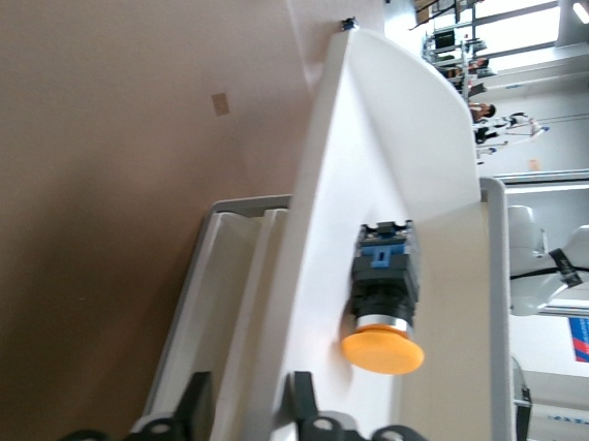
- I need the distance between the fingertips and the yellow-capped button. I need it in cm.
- 7.3 centimeters
